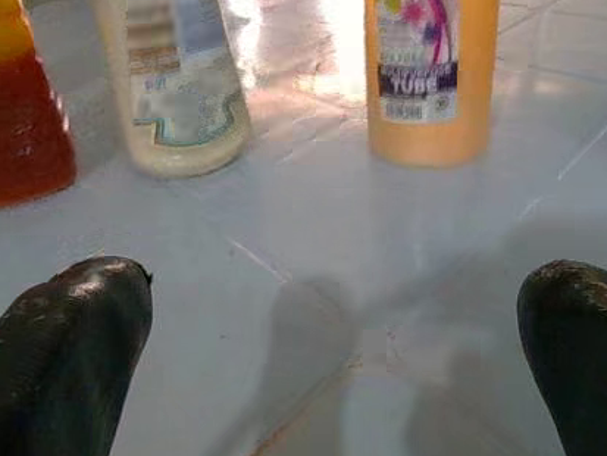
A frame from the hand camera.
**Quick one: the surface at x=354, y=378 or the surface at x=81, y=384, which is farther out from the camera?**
the surface at x=354, y=378

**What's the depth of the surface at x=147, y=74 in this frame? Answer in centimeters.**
about 24.5 cm

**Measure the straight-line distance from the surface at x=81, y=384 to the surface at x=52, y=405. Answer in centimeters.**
about 0.8 cm

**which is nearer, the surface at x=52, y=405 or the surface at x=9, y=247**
the surface at x=52, y=405

